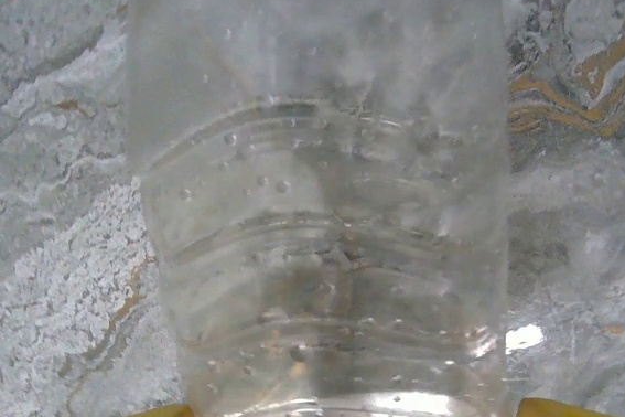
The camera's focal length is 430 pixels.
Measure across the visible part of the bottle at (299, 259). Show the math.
Physical size ≈ 10.1 cm
Edges: (159, 259), (506, 259)
Size in the image = 506 − 159 = 347 px
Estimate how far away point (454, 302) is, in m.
0.124
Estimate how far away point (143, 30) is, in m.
0.108
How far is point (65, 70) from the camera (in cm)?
11.3
